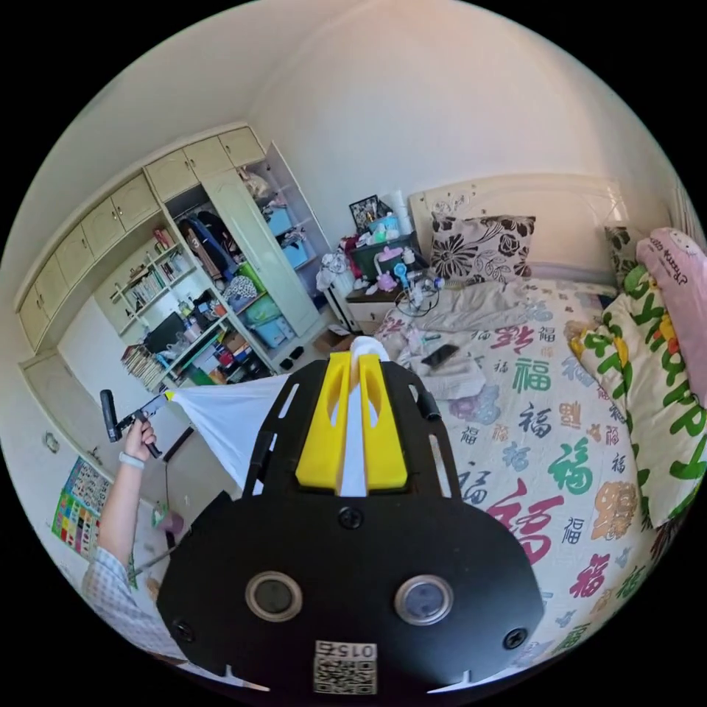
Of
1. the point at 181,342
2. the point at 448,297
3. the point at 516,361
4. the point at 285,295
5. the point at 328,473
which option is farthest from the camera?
the point at 285,295

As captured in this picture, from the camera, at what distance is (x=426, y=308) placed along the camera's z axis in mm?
1188

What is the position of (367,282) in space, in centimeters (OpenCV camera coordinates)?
(11.4, -69.4, 181.3)

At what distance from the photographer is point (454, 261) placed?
113.7cm

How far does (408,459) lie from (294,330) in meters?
2.63

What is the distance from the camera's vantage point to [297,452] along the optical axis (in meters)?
0.07

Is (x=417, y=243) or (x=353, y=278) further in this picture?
(x=353, y=278)

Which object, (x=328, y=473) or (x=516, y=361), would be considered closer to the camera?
(x=328, y=473)

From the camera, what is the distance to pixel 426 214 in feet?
4.35

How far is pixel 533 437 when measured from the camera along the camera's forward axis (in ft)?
1.56

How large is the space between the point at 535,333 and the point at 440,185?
1.26 m

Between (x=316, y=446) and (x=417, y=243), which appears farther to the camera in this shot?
(x=417, y=243)

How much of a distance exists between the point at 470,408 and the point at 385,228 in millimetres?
1400

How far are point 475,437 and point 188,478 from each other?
276.4 centimetres

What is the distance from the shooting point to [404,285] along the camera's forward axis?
58.12 inches

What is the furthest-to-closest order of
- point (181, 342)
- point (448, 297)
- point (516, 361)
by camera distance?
point (181, 342) → point (448, 297) → point (516, 361)

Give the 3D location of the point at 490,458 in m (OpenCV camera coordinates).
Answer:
(0.415, 0.304, 0.510)

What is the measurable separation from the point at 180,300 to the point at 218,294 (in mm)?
728

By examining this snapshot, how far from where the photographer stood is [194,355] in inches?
71.54

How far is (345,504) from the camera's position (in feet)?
0.15

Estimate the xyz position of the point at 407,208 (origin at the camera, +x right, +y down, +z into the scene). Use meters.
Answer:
(0.430, -1.230, 1.415)

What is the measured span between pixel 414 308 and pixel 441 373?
0.62 metres

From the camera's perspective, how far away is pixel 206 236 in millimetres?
1614
